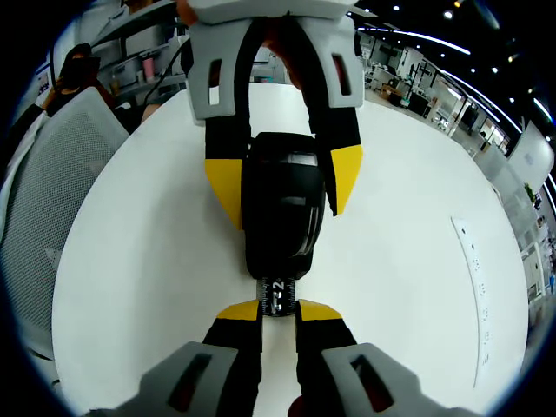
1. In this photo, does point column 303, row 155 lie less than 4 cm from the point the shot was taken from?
no
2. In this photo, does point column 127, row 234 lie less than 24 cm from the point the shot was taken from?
yes
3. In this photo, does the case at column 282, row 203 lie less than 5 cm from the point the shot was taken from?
no
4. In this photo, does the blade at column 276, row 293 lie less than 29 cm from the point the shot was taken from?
yes
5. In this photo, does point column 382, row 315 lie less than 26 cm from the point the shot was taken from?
yes
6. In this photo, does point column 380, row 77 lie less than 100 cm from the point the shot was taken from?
no
